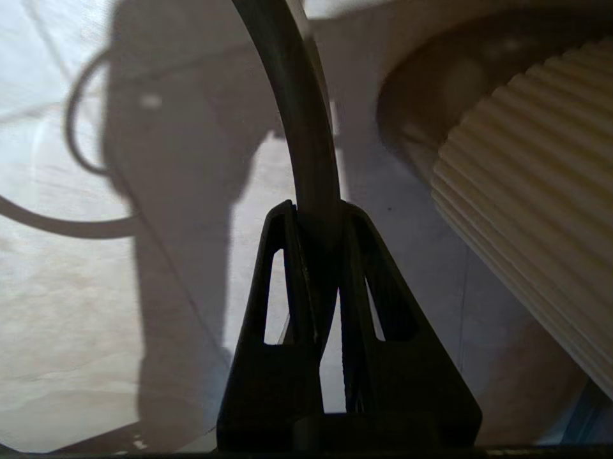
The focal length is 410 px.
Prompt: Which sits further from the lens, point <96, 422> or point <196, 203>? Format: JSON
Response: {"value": "point <96, 422>"}

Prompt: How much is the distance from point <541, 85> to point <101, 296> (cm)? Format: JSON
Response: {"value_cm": 38.5}

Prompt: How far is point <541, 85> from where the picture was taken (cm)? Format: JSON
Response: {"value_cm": 21.4}

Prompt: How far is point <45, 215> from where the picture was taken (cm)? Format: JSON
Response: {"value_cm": 32.0}

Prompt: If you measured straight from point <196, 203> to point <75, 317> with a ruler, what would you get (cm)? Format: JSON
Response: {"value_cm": 17.3}

